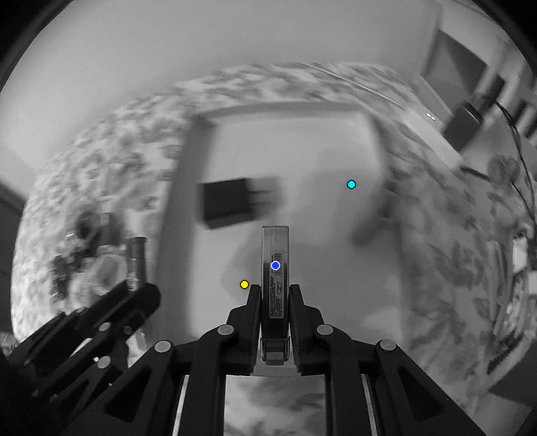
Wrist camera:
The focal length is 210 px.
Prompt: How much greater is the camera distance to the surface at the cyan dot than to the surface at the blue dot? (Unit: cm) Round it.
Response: ~10 cm.

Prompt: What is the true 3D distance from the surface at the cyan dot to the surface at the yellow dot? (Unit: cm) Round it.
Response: ~15 cm.

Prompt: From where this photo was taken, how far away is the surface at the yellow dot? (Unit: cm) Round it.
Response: ~19 cm.

